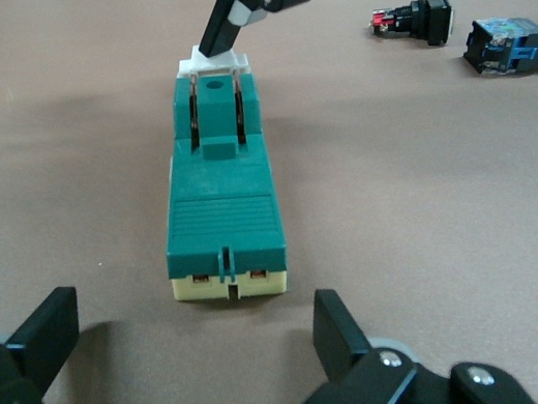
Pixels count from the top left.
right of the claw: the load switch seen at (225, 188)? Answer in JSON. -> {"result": true}
